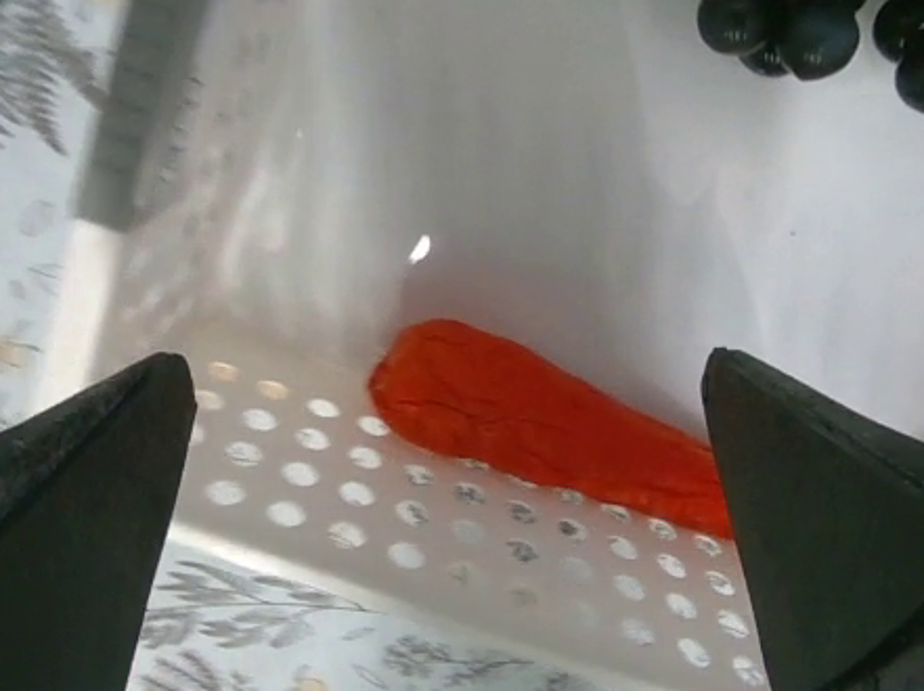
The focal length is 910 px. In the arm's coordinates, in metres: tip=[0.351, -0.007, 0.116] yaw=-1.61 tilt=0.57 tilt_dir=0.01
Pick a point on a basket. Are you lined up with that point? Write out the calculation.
Basket: at (476, 149)
Where the gripper would land: (462, 201)
Gap right in the picture: about 0.004 m
Gap up in the picture: about 0.015 m
Picture right, in the arm's axes = (cos(yaw), sin(yaw)) = (cos(-1.61), sin(-1.61)) = (-0.039, -0.999)
Picture up, in the arm's axes = (-sin(yaw), cos(yaw)) = (0.999, -0.039)
Move = gap right * picture right + gap up * picture up = 0.004 * (-0.039, -0.999) + 0.015 * (0.999, -0.039) = (0.015, -0.005) m
Goal = tip + move = (0.351, -0.007) + (0.015, -0.005) = (0.366, -0.012) m
Distance to move = sqrt(0.015^2 + (-0.005)^2) = 0.016 m
Lined up (within 0.02 m)? 0.016 < 0.02, so yes
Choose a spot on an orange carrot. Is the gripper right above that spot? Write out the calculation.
Orange carrot: at (476, 400)
Where the gripper would land: (462, 201)
Gap right in the picture: about 0.005 m
Gap up in the picture: about -0.047 m
Picture right, in the arm's axes = (cos(yaw), sin(yaw)) = (cos(-1.61), sin(-1.61)) = (-0.039, -0.999)
Picture up, in the arm's axes = (-sin(yaw), cos(yaw)) = (0.999, -0.039)
Move = gap right * picture right + gap up * picture up = 0.005 * (-0.039, -0.999) + (-0.047) * (0.999, -0.039) = (-0.047, -0.003) m
Goal = tip + move = (0.351, -0.007) + (-0.047, -0.003) = (0.304, -0.010) m
Distance to move = sqrt((-0.047)^2 + (-0.003)^2) = 0.047 m
Lined up (within 0.02 m)? 0.047 >= 0.02, so no
